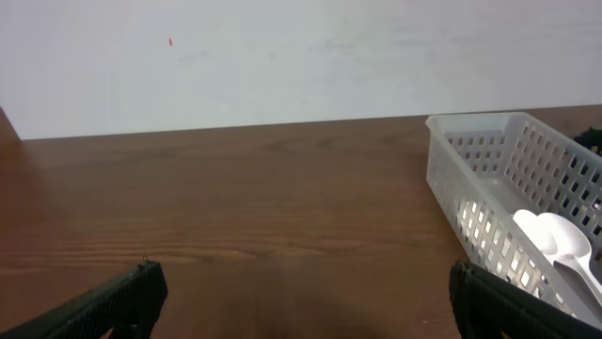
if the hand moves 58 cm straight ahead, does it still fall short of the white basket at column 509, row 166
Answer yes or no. No.
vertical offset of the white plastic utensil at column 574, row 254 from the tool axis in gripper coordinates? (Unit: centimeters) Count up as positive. -12
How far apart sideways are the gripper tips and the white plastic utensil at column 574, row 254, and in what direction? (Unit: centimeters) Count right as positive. 25
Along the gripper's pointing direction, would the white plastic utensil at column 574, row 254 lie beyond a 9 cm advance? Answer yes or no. Yes.
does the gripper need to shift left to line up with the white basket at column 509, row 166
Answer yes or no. No.
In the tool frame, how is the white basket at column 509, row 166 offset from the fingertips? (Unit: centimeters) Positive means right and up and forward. [27, -10, 29]
